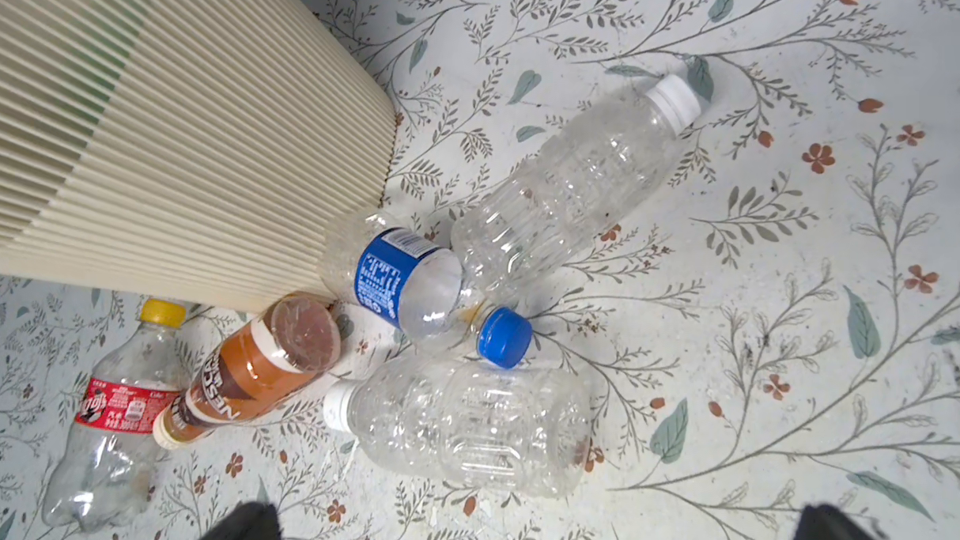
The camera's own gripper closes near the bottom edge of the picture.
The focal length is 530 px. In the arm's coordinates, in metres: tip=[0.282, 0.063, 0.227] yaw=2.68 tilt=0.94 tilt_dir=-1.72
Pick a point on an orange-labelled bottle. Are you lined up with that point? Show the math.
Orange-labelled bottle: at (277, 351)
Where the gripper would land if it went straight down: (693, 495)
Error right in the picture ≈ -0.240 m
Error up in the picture ≈ 0.078 m
Picture right, in the arm's axes = (cos(yaw), sin(yaw)) = (cos(2.68), sin(2.68)) = (-0.895, 0.445)
Picture up, in the arm's axes = (-sin(yaw), cos(yaw)) = (-0.445, -0.895)
Move = error right · picture right + error up · picture up = -0.240 · (-0.895, 0.445) + 0.078 · (-0.445, -0.895) = (0.180, -0.177) m
New position = tip + move = (0.282, 0.063) + (0.180, -0.177) = (0.462, -0.114) m
Length of the move = √(0.180² + (-0.177)²) = 0.252 m
Lined up (within 0.02 m)? 0.252 ≥ 0.02, so no
